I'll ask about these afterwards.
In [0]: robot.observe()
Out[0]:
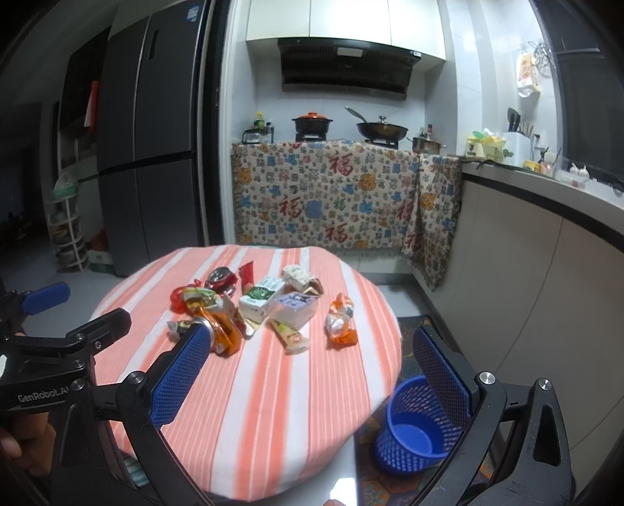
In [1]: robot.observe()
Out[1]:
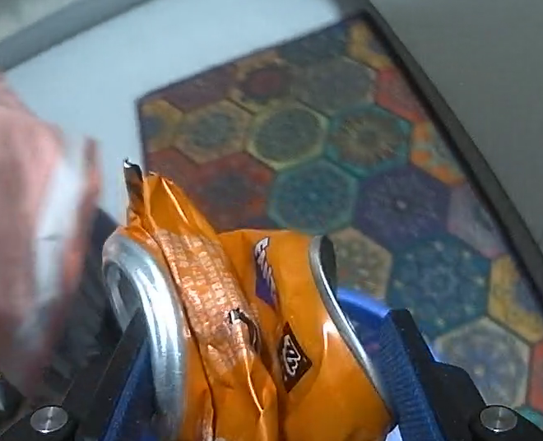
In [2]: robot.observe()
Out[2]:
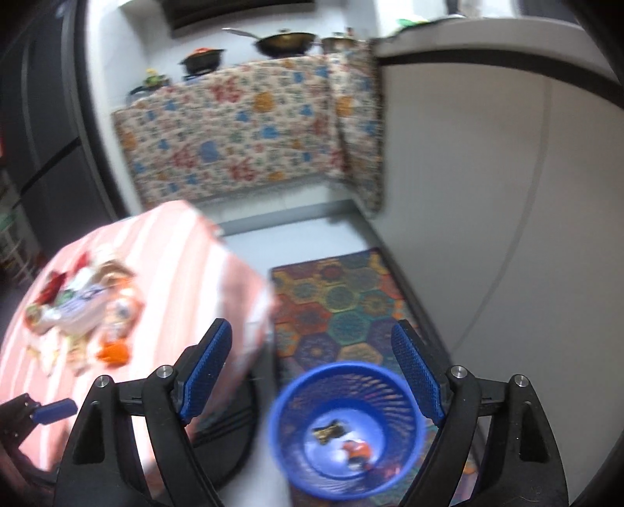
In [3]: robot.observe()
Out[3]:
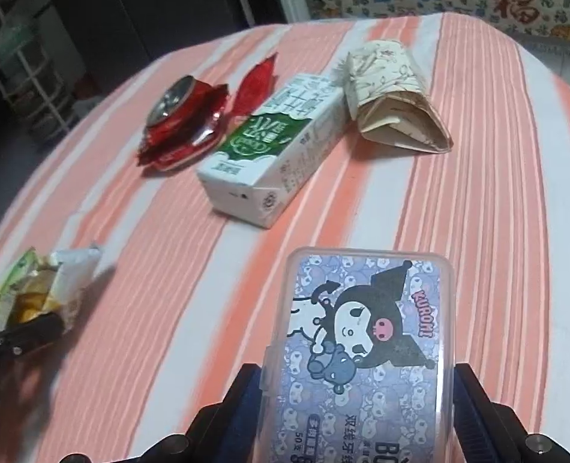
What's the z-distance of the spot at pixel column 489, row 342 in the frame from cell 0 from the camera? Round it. 62 cm
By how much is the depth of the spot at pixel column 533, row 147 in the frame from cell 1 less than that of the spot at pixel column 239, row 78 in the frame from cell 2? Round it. 25 cm
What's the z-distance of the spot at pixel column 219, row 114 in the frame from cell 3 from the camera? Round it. 30 cm
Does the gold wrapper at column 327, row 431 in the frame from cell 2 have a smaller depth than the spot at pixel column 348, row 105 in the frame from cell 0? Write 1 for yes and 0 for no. 1
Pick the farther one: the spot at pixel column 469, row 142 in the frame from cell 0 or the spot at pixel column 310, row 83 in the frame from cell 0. the spot at pixel column 310, row 83 in the frame from cell 0
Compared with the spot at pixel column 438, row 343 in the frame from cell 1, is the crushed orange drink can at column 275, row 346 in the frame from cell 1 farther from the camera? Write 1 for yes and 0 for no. 0
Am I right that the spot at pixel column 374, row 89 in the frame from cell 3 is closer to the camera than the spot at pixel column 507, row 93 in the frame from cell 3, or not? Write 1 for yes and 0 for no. 1
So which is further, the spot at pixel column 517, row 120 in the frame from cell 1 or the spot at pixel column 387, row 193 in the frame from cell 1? the spot at pixel column 387, row 193 in the frame from cell 1
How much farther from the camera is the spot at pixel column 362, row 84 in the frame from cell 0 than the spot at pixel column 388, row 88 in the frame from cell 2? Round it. 81 cm
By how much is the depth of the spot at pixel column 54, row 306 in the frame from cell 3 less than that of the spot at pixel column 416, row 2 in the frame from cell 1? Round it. 42 cm
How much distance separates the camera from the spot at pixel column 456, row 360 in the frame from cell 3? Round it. 14 cm
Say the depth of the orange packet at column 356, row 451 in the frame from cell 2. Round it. 43 cm
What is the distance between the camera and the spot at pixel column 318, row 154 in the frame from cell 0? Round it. 112 cm
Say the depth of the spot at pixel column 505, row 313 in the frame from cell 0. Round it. 56 cm
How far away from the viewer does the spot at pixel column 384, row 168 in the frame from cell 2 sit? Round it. 75 cm
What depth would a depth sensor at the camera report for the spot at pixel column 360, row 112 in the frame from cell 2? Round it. 71 cm
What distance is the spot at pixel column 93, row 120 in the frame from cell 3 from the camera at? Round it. 47 cm
